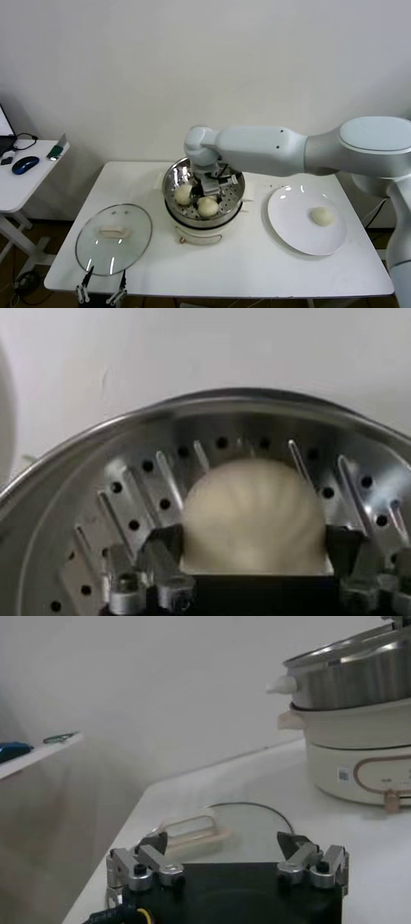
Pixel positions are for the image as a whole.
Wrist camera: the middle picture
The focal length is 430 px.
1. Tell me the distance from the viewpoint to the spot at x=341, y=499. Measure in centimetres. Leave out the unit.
24.9
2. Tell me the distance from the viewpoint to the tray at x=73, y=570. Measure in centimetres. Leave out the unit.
27.2
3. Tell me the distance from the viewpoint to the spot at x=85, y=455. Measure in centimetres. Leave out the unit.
20.1
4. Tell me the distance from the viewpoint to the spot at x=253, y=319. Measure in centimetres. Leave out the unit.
36.8
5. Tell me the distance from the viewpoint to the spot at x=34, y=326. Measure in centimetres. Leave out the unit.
38.8
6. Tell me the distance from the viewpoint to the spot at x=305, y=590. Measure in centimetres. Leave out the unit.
15.8
